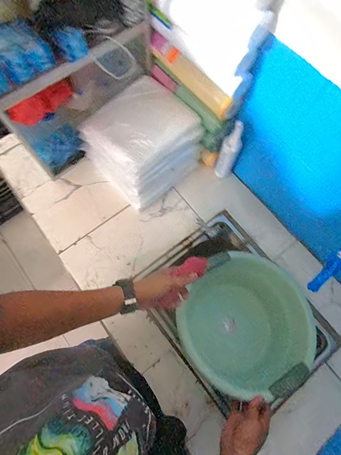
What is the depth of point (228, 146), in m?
0.757
